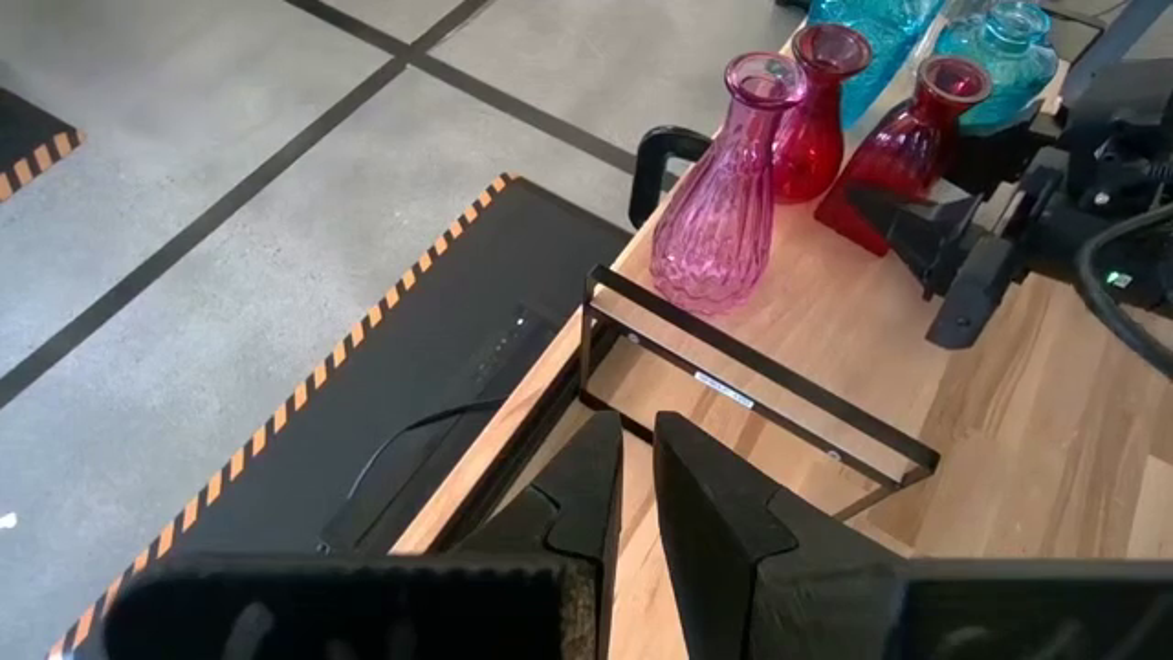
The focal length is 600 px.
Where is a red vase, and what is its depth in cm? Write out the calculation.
Pixel: (898, 164)
Endpoints: (877, 127), (941, 173)
Span in the image = √((941 − 877)² + (173 − 127)²) = 79 px
True span ≈ 4.5 cm
Depth = focal length × true span / span in the image = 600 × 4.5 / 79 = 34.2 cm
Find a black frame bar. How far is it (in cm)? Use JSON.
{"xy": [783, 376], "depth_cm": 30.3}
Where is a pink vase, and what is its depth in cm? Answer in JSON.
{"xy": [710, 239], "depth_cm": 31.0}
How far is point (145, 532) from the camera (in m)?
1.25
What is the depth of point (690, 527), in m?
0.08
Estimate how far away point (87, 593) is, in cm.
119.3
